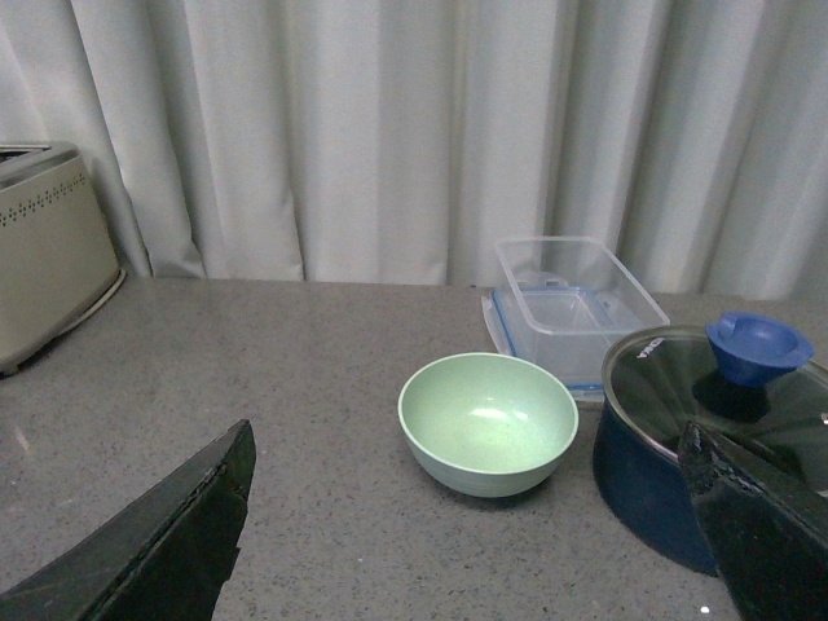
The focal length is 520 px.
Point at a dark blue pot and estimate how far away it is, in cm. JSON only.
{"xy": [642, 485], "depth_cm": 34.1}
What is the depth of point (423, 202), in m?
0.640
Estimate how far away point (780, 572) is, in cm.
7.6
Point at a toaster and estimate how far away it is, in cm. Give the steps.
Pixel: (58, 261)
Edges: (62, 142), (62, 331)
Size in pixels = 331 - 142 = 189 px
Actual size ≈ 21.8 cm
Distance = focal length × actual size / size in pixels = 520 × 21.8 / 189 = 60.0 cm
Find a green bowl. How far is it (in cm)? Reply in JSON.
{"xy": [487, 419], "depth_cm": 45.0}
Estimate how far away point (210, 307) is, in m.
0.655
